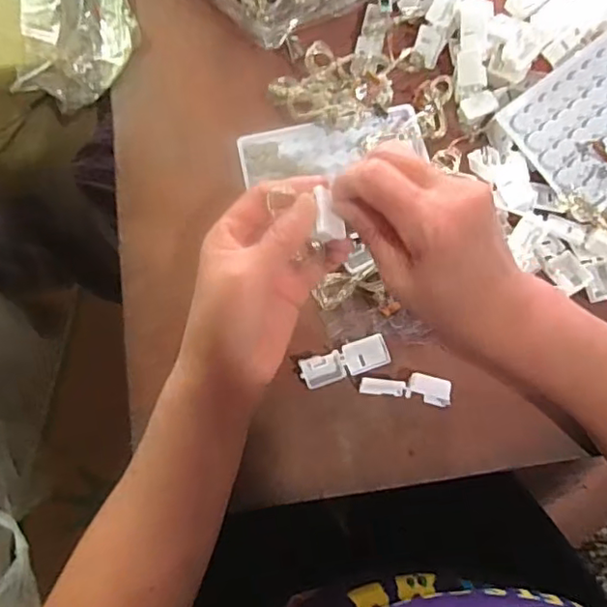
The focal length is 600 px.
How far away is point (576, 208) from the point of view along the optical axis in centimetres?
39.9

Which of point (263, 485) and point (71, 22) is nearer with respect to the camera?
point (263, 485)

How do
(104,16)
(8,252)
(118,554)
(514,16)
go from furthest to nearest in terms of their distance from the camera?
1. (8,252)
2. (104,16)
3. (514,16)
4. (118,554)

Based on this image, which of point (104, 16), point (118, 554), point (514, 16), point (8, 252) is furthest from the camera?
point (8, 252)

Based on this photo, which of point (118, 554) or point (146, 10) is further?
point (146, 10)

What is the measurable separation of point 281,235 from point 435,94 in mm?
206

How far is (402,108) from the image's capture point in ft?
1.432

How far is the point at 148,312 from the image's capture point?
40.0 centimetres

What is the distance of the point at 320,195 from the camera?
32.1 cm

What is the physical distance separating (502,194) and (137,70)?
11.40 inches

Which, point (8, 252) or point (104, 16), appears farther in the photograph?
point (8, 252)

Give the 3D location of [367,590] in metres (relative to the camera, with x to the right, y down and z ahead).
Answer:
(0.041, 0.182, 0.381)

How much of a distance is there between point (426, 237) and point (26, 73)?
313 mm

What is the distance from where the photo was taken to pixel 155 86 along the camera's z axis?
1.501 feet

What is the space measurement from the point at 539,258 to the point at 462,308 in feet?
0.411

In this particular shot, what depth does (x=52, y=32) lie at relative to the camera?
42.4 cm

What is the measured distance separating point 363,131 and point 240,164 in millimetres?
93

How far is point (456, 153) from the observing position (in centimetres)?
42.2

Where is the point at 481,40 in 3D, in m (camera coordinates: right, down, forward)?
(0.128, -0.189, 0.431)

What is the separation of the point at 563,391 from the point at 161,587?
23.8 cm

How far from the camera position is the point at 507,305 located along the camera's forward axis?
31.4 centimetres

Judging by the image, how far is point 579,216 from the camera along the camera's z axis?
0.400m

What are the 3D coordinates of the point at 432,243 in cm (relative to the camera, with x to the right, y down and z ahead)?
(6.1, -2.9, 28.5)
